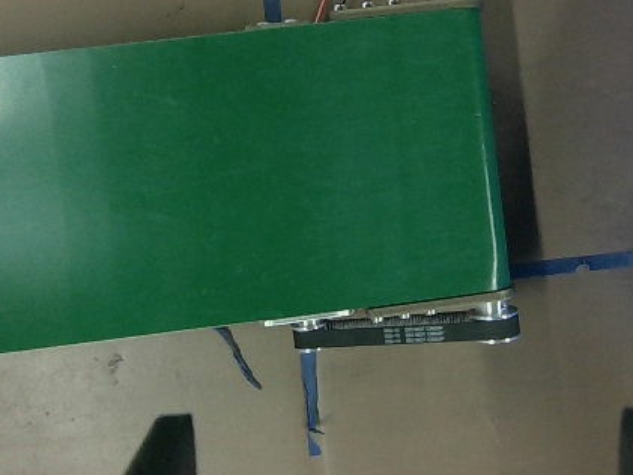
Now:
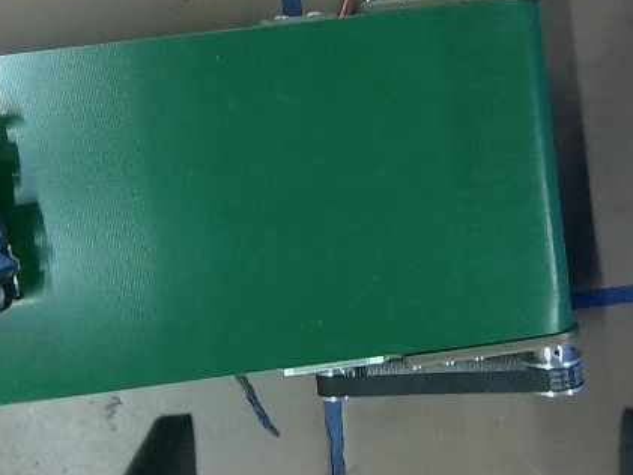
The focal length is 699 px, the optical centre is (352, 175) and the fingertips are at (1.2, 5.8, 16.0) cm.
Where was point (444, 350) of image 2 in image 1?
[400, 305]
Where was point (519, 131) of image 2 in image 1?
[462, 123]
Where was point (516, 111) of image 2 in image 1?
[459, 107]
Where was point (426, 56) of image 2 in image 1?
[380, 58]
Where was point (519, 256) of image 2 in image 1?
[460, 226]
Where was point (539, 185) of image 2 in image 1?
[480, 169]
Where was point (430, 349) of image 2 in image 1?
[383, 304]
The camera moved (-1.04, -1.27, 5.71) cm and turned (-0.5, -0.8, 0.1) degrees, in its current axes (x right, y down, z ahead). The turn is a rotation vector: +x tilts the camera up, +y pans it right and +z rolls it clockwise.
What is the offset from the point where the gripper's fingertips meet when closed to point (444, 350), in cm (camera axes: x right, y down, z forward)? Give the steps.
In image 1: (400, 305)
Lens distortion: small
Without the rotation = (400, 305) rotated by (0.5, 0.8, -0.1) degrees = (410, 299)
Shift in y = 299 - 350 = -51 px
Pixels from centre = 299 - 175 = 124 px
Depth = (focal length * move down - pixels from centre * move ahead) / shift = (699 * (-1.27) - 124 * 5.71) / (-51) = (-887.73 - 708.04) / (-51) = -1595.77 / (-51) = 31.3 cm
Right of the camera = (x - centre x) * depth / focal length = (444 - 352) * 31.3 / 699 = 4.1 cm
Down from the camera = (y - centre y) * depth / focal length = (350 - 175) * 31.3 / 699 = 7.8 cm
Offset = (right, down, depth) - fingertips = (4.1, 7.8, 31.3) - (1.2, 5.8, 16.0) = (2.9, 2.0, 15.3) cm
Between the fingers? no
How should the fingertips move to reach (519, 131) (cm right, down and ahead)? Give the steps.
In image 1: (462, 123)
Lens distortion: small
Without the rotation = (462, 123) rotated by (0.5, 0.8, -0.1) degrees = (472, 117)
Shift in x = 472 - 519 = -47 px
Pixels from centre = 472 - 352 = 120 px
Depth = (focal length * move right - pixels from centre * move ahead) / shift = (699 * (-1.04) - 120 * 5.71) / (-47) = (-726.96 - 685.2) / (-47) = -1412.16 / (-47) = 30.0 cm
Right of the camera = (x - centre x) * depth / focal length = (519 - 352) * 30.0 / 699 = 7.2 cm
Down from the camera = (y - centre y) * depth / focal length = (131 - 175) * 30.0 / 699 = -1.9 cm
Offset = (right, down, depth) - fingertips = (7.2, -1.9, 30.0) - (1.2, 5.8, 16.0) = (6.0, -7.7, 14.0) cm
Between the fingers? no
